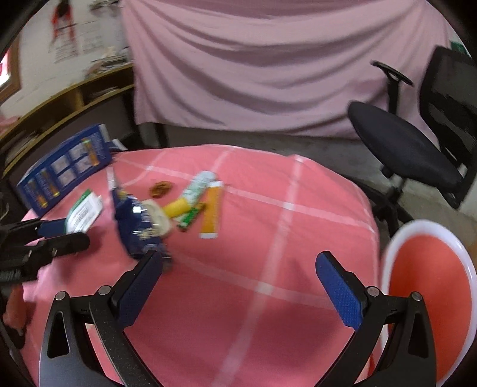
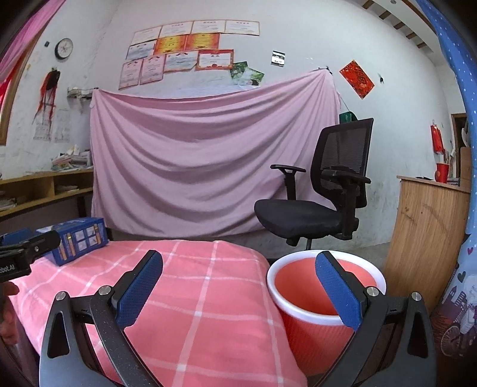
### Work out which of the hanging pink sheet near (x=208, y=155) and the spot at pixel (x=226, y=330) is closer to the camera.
spot at pixel (x=226, y=330)

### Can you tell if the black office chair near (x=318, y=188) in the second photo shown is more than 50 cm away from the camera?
yes

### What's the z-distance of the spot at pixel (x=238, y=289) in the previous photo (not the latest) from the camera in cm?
12.3

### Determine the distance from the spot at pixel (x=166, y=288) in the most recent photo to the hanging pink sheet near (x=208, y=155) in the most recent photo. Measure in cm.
97.2

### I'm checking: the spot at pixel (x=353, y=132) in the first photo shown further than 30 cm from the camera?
yes

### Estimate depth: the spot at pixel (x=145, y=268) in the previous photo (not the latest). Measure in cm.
8.3

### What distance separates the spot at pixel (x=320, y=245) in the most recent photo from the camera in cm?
135.5

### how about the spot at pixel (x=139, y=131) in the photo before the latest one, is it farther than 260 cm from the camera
no

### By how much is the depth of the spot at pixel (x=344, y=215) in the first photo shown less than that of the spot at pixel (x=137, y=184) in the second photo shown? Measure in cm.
92.4

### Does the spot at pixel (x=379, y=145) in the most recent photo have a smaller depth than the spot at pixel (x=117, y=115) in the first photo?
no

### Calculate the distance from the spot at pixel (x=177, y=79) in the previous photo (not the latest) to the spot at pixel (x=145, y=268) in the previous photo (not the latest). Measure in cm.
106.0

